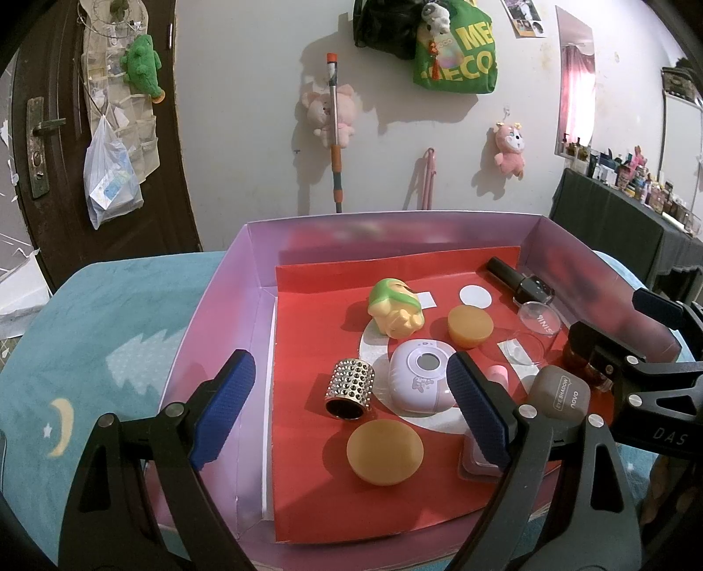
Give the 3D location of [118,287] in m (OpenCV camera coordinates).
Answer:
(-0.297, 0.009, 0.256)

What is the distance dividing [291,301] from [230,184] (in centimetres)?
103.2

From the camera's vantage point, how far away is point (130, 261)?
0.31m

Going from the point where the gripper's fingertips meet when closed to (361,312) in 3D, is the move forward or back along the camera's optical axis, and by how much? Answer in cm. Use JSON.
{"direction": "forward", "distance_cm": 9.0}

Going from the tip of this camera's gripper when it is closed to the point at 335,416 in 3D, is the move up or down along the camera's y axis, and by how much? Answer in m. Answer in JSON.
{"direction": "down", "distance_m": 0.043}

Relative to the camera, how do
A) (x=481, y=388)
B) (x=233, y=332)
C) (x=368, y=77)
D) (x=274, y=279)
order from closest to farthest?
(x=481, y=388) → (x=233, y=332) → (x=274, y=279) → (x=368, y=77)

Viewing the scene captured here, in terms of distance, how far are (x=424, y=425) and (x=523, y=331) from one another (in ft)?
0.41

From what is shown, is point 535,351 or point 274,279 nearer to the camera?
point 535,351

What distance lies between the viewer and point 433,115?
898 mm

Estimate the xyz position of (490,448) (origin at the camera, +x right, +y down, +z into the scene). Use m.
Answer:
(0.043, 0.052, 0.063)

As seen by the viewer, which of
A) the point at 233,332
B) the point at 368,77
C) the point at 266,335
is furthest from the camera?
the point at 368,77

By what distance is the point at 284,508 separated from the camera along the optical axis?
0.10 meters

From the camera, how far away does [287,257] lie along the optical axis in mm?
234

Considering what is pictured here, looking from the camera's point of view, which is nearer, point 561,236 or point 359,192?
point 561,236

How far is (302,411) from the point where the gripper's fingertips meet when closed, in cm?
5.6

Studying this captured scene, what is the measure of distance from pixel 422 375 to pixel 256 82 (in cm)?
112.5

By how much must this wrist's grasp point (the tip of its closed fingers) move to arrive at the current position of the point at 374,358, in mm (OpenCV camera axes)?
(18, 20, 54)

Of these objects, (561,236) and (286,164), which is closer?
(561,236)

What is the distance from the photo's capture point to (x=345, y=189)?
3.548ft

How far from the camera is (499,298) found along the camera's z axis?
0.751 ft

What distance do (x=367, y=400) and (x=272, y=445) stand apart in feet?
0.20

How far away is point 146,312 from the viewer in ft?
0.73

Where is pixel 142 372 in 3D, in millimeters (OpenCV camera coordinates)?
(-167, 75, 162)

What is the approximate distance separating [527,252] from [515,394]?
0.19m

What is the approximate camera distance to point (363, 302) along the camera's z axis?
230 mm

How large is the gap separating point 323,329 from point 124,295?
0.831 feet

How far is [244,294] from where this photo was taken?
0.641 feet
